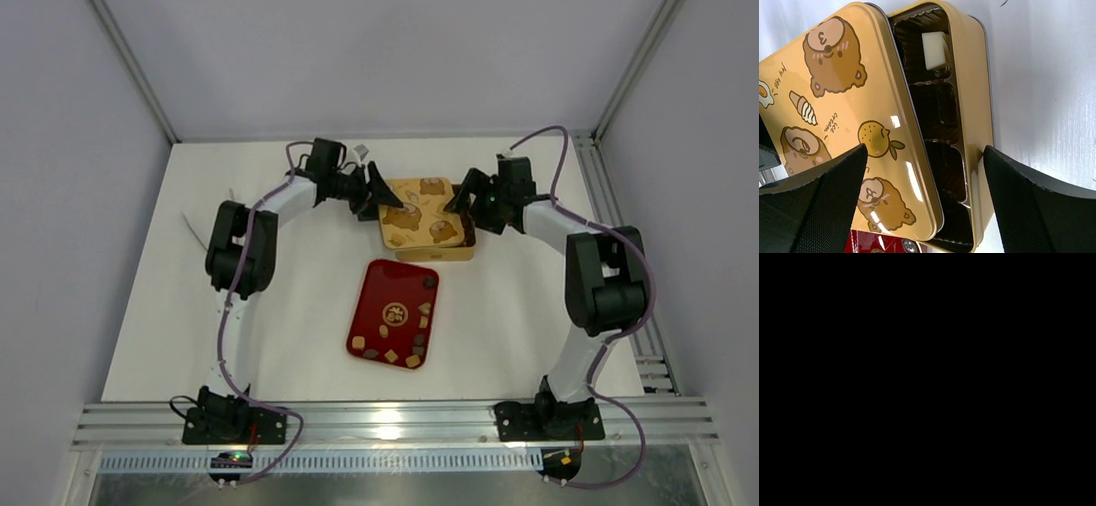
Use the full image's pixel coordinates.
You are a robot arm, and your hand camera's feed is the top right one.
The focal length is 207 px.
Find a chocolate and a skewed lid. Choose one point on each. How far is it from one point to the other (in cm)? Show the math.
Chocolate: at (935, 48), depth ≈ 14.9 cm
Skewed lid: at (838, 105), depth ≈ 15.8 cm
Offset across the image ≈ 8.4 cm
Depth offset = 15.8 − 14.9 = 0.9 cm
Total distance = √(offset across the image² + depth offset²) = √(8.4² + 0.9²) = 8.4 cm
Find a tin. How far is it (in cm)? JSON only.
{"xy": [972, 79], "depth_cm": 13.2}
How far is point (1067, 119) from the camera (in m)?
0.14
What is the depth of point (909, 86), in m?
0.15
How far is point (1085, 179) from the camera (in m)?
0.15
